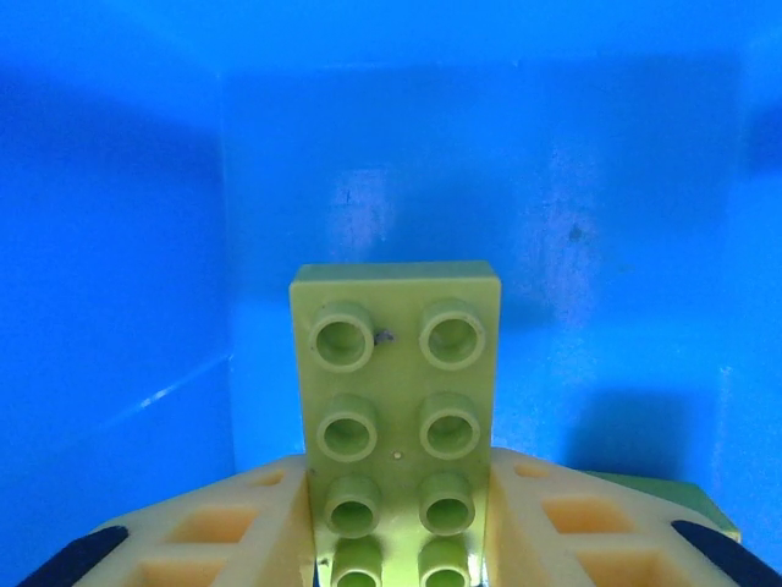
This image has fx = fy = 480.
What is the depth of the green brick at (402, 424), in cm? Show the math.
Real size ≈ 3.1 cm
Endpoints: (305, 426), (490, 423)
Size in pixels = √((490 − 305)² + (426 − 423)²) = 185 px
Depth = focal length × real size / size in pixels = 480 × 3.1 / 185 = 8.0 cm
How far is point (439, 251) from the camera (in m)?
0.12
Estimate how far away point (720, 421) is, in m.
0.12
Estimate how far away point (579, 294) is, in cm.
11.9
